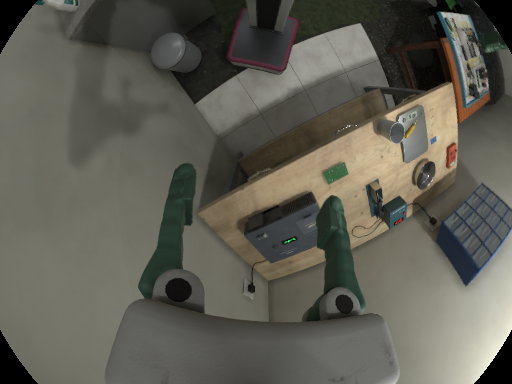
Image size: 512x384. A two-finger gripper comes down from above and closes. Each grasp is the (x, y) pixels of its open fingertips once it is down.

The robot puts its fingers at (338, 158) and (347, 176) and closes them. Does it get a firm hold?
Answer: Yes

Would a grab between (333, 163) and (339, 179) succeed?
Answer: Yes

